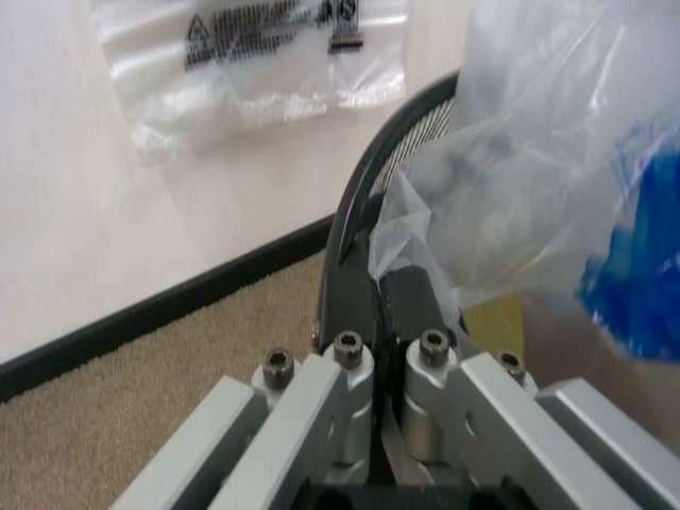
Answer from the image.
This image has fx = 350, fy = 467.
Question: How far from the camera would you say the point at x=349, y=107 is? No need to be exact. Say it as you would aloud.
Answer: forty-two centimetres

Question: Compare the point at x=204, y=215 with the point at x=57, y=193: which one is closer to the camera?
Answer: the point at x=57, y=193

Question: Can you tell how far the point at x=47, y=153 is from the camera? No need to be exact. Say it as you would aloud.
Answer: thirty-four centimetres

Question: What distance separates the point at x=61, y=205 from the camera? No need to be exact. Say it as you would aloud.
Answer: thirty-eight centimetres

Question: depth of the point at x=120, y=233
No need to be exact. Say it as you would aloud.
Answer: forty-two centimetres

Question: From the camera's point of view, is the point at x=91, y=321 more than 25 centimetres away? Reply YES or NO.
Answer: YES

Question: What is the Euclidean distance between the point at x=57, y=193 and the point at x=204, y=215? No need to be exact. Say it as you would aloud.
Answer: sixteen centimetres

